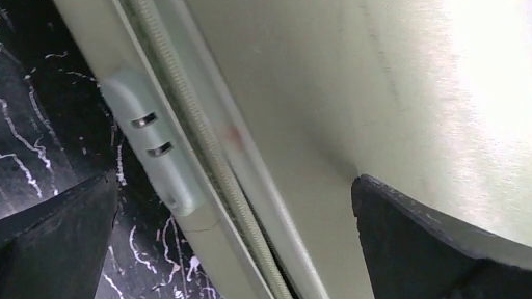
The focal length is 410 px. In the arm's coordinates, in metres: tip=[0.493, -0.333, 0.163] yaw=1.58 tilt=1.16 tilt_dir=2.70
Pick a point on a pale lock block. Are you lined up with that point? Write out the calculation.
Pale lock block: pixel (154, 152)
Spot straight below the gripper: (69, 174)
Offset right in the picture ≈ 0.006 m
Offset up in the picture ≈ 0.013 m
Picture right, in the arm's axes = (cos(yaw), sin(yaw)) = (cos(1.58), sin(1.58)) = (-0.009, 1.000)
Picture up, in the arm's axes = (-sin(yaw), cos(yaw)) = (-1.000, -0.009)
Move = offset right × picture right + offset up × picture up = 0.006 × (-0.009, 1.000) + 0.013 × (-1.000, -0.009) = (-0.013, 0.006) m
Goal = tip + move = (0.493, -0.333) + (-0.013, 0.006) = (0.480, -0.327) m
Distance to move = √((-0.013)² + 0.006²) = 0.014 m
Lined up (within 0.02 m)? 0.014 < 0.02, so yes
